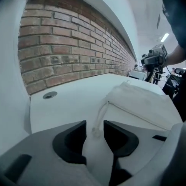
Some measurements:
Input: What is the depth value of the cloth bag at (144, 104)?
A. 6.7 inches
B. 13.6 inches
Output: A. 6.7 inches
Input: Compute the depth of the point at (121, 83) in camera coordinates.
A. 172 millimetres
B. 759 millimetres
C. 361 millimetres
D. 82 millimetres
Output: C. 361 millimetres
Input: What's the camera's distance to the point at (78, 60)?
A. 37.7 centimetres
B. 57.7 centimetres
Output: A. 37.7 centimetres
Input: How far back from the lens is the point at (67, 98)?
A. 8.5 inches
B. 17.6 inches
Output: A. 8.5 inches
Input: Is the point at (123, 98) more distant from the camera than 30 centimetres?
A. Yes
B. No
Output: B. No
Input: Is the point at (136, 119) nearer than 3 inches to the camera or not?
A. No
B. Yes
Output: A. No
